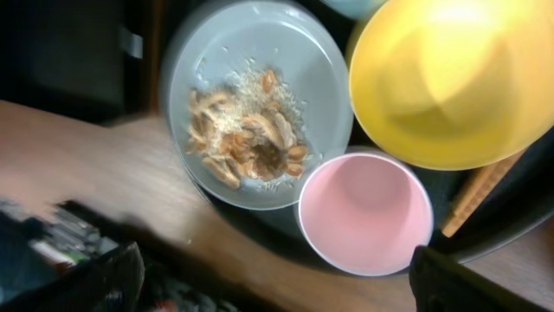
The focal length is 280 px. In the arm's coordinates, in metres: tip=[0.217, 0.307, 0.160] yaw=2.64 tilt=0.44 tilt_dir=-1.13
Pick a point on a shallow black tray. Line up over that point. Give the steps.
Shallow black tray: at (516, 207)
Spot straight below the gripper: (344, 163)
Offset right in the image: about 0.126 m
Offset up in the image: about -0.022 m
Image right, in the arm's axes = (cos(yaw), sin(yaw)) = (cos(2.64), sin(2.64)) = (-0.877, 0.481)
Image up, in the arm's axes = (-sin(yaw), cos(yaw)) = (-0.481, -0.877)
Move = offset right * image right + offset up * image up = 0.126 * (-0.877, 0.481) + (-0.022) * (-0.481, -0.877) = (-0.100, 0.080) m
Goal = tip + move = (0.217, 0.307) + (-0.100, 0.080) = (0.117, 0.387) m
Distance to move = sqrt((-0.100)^2 + 0.080^2) = 0.128 m
Already lined up (within 0.02 m)? 0.128 >= 0.02, so no
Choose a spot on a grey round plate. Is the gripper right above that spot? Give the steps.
Grey round plate: at (268, 33)
Spot straight below the gripper: (344, 163)
Offset right in the image: about -0.071 m
Offset up in the image: about 0.115 m
Image right, in the arm's axes = (cos(yaw), sin(yaw)) = (cos(2.64), sin(2.64)) = (-0.877, 0.481)
Image up, in the arm's axes = (-sin(yaw), cos(yaw)) = (-0.481, -0.877)
Move = offset right * image right + offset up * image up = -0.071 * (-0.877, 0.481) + 0.115 * (-0.481, -0.877) = (0.007, -0.135) m
Goal = tip + move = (0.217, 0.307) + (0.007, -0.135) = (0.224, 0.172) m
Distance to move = sqrt(0.007^2 + (-0.135)^2) = 0.135 m
Lined up (within 0.02 m)? 0.135 >= 0.02, so no
